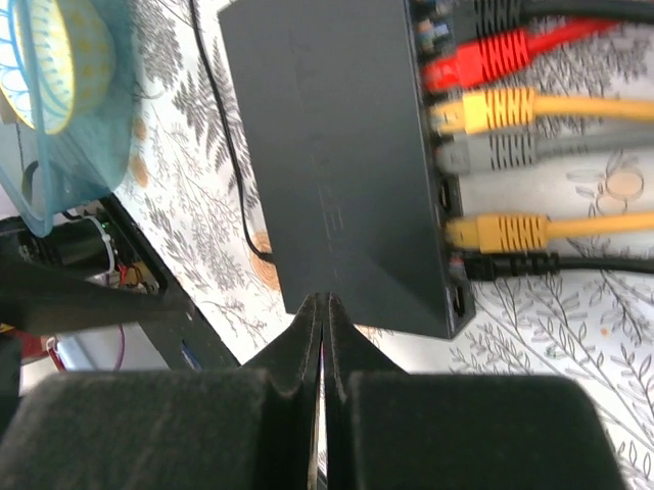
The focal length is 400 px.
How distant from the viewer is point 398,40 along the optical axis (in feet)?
0.452

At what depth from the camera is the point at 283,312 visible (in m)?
0.270

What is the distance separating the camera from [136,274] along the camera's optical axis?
41.8cm

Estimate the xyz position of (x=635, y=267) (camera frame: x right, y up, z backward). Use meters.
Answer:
(0.100, -0.006, -0.129)

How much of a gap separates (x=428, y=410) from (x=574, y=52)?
0.139 metres

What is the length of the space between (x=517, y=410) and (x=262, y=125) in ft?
0.603

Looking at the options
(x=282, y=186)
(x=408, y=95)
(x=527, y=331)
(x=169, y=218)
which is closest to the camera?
(x=408, y=95)

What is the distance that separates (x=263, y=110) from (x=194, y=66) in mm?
102

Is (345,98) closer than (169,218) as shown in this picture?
Yes

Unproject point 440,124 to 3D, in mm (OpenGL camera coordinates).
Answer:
(40, 45, -142)

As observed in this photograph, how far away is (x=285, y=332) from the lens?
0.337ft

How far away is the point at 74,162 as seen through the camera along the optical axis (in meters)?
0.318

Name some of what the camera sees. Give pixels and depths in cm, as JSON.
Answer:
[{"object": "red plug", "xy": [474, 63], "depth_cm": 13.0}, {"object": "switch", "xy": [327, 153], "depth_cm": 17.2}]

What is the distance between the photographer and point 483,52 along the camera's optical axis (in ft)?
0.419

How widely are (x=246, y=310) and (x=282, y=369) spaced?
228 mm

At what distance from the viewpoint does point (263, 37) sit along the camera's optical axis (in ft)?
0.582

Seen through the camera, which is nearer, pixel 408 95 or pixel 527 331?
pixel 408 95

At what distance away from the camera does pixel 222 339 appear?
1.116 feet
